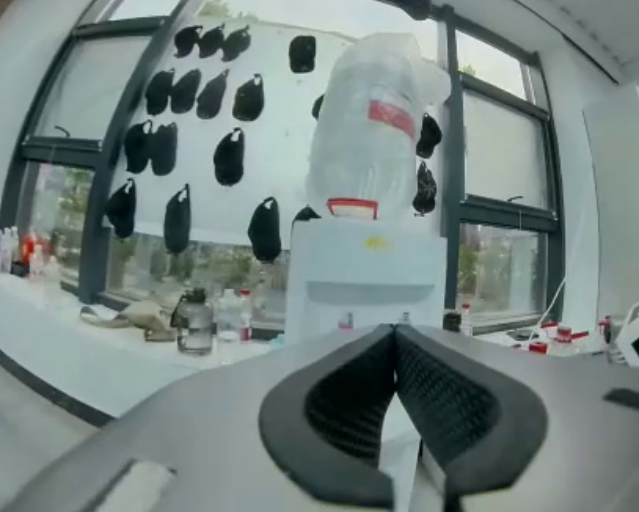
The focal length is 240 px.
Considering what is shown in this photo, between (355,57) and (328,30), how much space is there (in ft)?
3.24

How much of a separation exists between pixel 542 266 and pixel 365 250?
159.1cm

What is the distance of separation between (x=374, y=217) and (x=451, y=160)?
84.6 cm

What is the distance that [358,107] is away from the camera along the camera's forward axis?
1.431 feet

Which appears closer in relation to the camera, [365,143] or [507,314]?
[365,143]

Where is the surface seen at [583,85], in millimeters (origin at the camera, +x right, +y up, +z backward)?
(1832, 1178, -716)

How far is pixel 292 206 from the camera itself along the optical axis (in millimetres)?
1058

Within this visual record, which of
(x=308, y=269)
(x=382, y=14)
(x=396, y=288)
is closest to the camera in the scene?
(x=308, y=269)

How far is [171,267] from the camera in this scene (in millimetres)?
1058

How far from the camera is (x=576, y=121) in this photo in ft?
2.56

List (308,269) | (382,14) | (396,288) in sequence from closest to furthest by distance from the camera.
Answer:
(308,269), (396,288), (382,14)

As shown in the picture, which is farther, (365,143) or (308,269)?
(365,143)

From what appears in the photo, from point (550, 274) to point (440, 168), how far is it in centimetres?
108.8

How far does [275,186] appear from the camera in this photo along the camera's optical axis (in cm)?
105.1

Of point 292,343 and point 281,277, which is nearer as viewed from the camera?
point 292,343

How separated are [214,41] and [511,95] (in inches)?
74.29

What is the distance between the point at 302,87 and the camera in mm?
1021

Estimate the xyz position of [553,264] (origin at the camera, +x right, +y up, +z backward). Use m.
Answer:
(1.497, -0.134, -1.083)

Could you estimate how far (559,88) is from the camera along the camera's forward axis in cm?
84.4

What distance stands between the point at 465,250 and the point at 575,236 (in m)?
0.79

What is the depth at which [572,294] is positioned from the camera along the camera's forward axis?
3.087 ft

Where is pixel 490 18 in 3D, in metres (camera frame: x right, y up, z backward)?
(1.141, 1.728, -0.868)

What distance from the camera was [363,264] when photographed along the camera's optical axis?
398 millimetres
